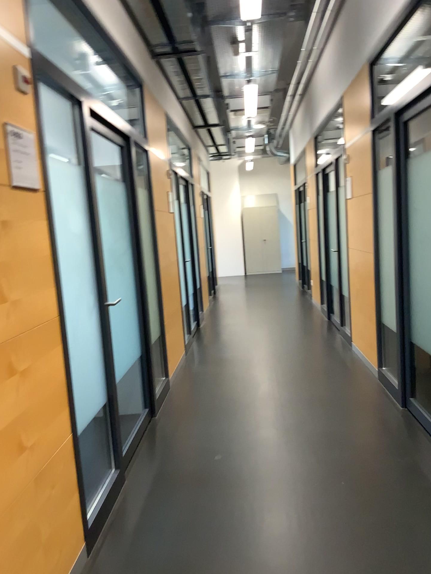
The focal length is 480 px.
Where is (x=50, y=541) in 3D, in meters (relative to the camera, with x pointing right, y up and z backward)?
(-0.61, -0.94, -1.78)

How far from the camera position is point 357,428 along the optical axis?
3148 mm

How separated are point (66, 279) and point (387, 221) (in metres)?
2.25

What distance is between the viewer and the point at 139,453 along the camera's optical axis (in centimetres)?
301

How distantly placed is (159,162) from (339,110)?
5.86ft

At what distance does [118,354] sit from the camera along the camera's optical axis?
3.18 metres

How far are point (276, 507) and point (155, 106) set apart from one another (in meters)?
3.64

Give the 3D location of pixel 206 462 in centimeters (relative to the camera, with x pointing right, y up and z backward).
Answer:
(-5, -104, -285)

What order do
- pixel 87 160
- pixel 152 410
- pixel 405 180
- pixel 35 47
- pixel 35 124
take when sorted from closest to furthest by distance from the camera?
1. pixel 35 124
2. pixel 35 47
3. pixel 87 160
4. pixel 405 180
5. pixel 152 410

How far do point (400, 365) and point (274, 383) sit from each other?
46.0 inches

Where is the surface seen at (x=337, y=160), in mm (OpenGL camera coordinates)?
(1232, 1278, -4843)

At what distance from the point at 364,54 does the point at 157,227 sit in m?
2.13

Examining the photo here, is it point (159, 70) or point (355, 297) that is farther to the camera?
point (159, 70)

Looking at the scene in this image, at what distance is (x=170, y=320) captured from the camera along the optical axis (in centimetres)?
435

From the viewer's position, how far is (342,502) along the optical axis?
7.69 ft

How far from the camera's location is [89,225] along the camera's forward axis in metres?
2.53

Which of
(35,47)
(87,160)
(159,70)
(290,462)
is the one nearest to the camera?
(35,47)

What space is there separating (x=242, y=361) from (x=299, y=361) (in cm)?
56

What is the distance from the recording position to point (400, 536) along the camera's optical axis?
6.83 ft

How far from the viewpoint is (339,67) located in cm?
441

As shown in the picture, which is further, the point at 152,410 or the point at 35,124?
the point at 152,410

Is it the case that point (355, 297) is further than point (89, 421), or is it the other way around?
point (355, 297)

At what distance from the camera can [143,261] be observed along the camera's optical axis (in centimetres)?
403
